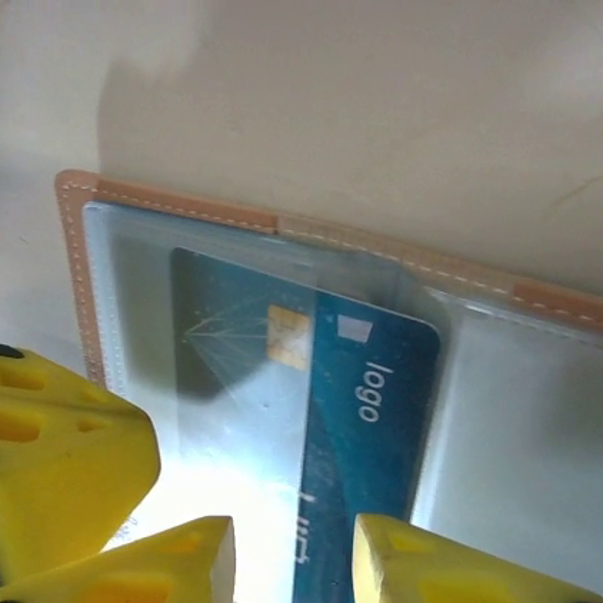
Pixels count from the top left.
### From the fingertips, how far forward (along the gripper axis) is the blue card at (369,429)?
1.2 cm

